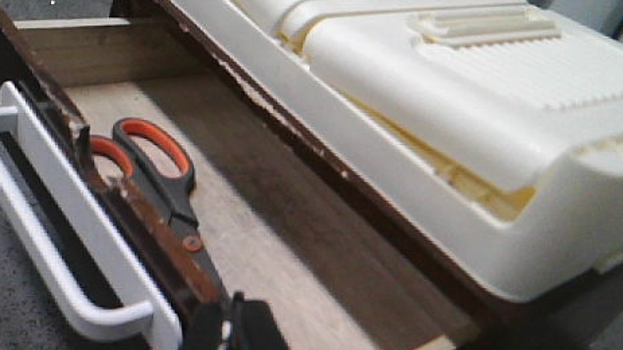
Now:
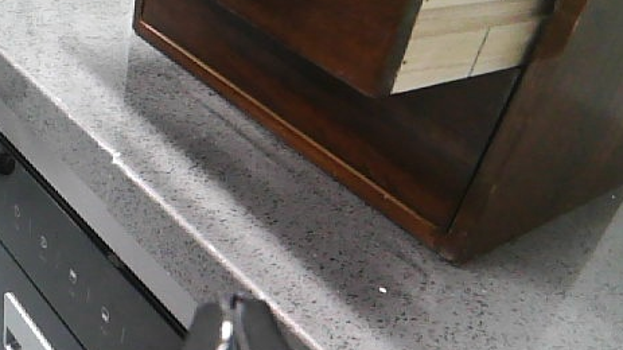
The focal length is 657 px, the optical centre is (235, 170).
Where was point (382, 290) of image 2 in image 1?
out of view
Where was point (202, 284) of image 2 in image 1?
out of view
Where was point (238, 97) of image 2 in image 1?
hidden
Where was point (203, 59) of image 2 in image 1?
hidden
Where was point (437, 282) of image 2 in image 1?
out of view
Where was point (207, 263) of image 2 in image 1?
out of view
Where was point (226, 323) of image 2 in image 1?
on the gripper
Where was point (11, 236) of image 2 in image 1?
out of view
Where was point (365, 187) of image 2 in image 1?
out of view
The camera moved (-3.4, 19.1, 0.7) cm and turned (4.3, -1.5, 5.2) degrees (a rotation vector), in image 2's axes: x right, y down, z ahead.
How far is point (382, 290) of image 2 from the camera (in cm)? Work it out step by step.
Same point in image 1: out of view, so can't triangulate
Depth ≈ 33.4 cm
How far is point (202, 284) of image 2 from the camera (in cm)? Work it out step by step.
Same point in image 1: out of view, so can't triangulate
Depth ≈ 34.4 cm
